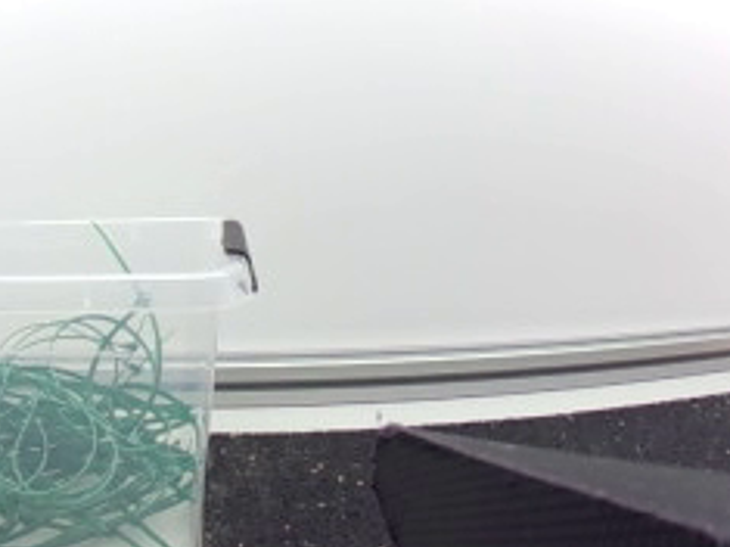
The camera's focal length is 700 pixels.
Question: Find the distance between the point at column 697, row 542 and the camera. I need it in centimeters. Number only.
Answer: 5.3

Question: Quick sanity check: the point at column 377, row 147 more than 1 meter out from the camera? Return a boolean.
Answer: false

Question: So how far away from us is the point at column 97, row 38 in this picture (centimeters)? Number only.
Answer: 54.8

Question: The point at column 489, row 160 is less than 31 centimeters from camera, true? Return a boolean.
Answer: false

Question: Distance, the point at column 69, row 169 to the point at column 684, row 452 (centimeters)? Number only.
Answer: 56.1

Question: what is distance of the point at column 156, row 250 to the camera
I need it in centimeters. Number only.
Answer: 46.1

